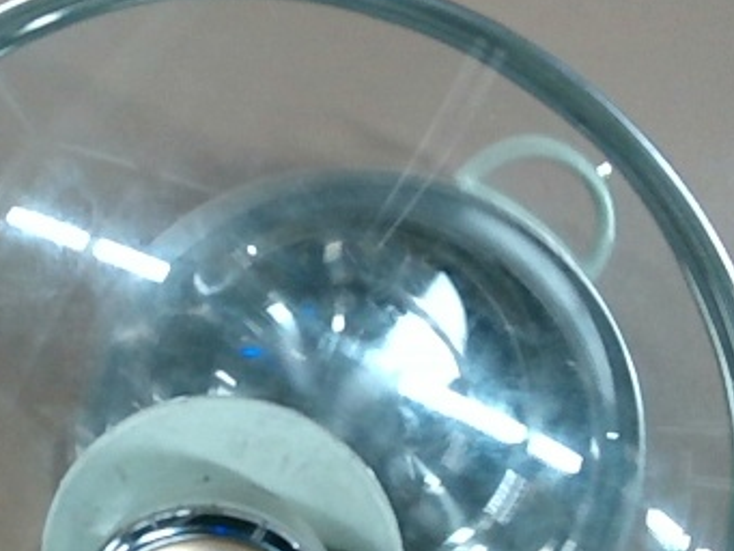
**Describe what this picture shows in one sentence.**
A clear glass lid with a pale green knob is seen close up from above, with a shiny metal pot with a pale green loop handle visible through the glass.

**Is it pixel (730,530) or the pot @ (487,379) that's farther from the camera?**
The pot @ (487,379) is further away.

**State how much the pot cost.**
Can't tell from the photo.

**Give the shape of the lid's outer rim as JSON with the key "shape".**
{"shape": "round"}

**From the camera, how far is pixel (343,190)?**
The depth is 26.6 cm.

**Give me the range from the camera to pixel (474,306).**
I'd estimate 27.6 cm.

